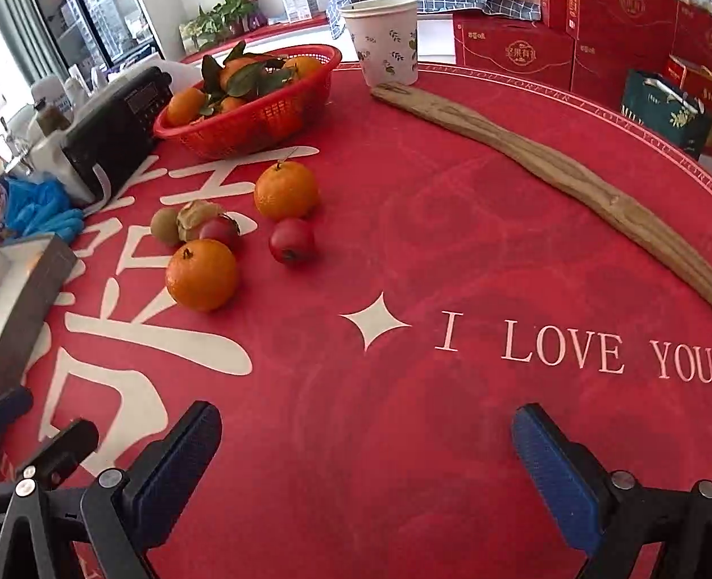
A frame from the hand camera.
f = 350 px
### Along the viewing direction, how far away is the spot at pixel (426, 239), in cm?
17.2 centimetres.

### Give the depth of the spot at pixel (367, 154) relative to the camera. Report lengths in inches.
8.9 inches.

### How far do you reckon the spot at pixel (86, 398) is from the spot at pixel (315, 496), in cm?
15.3 centimetres.

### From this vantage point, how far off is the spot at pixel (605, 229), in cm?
15.4 centimetres.

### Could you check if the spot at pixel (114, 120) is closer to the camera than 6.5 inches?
No.

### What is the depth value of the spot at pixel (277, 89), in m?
0.219 metres.

